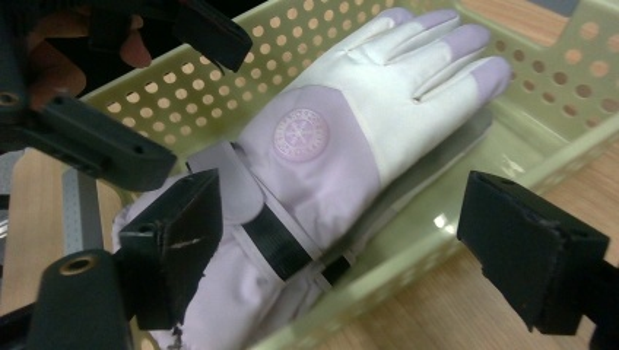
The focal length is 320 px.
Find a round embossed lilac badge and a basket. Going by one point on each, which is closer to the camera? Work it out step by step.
Round embossed lilac badge: at (301, 129), depth ≈ 16.3 cm
Basket: at (187, 105), depth ≈ 25.3 cm
Compare the depths: 16.3 < 25.3
Closer to the camera: round embossed lilac badge
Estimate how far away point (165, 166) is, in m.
0.112
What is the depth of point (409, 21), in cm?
19.2
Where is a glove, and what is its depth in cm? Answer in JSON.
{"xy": [396, 86], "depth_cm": 16.3}
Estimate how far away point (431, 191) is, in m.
0.208
